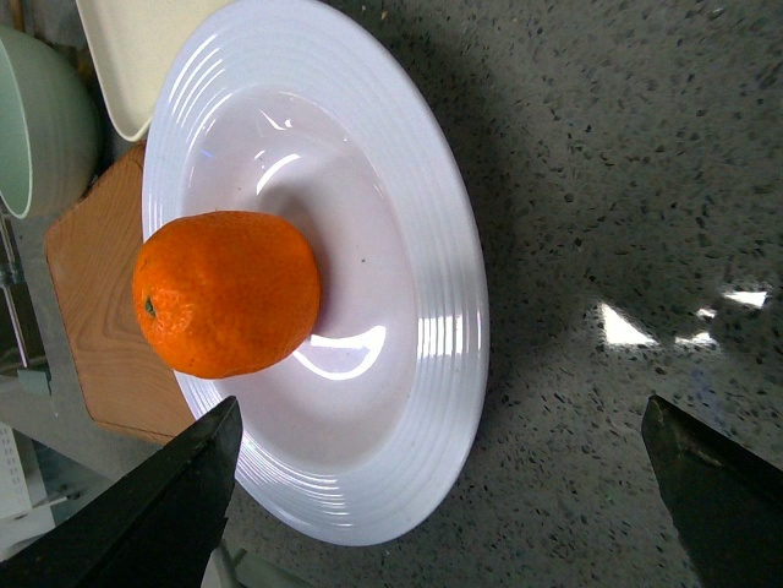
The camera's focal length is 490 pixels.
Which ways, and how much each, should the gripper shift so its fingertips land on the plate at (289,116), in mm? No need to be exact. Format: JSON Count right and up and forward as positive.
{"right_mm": -48, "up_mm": 37, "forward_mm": 123}
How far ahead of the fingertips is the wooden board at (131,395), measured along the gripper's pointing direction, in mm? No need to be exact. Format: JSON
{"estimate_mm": 239}
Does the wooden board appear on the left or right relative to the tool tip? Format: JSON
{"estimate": "left"}
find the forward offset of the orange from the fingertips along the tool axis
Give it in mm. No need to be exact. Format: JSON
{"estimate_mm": 79}
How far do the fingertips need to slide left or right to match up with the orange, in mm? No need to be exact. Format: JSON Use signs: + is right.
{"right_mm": -68}
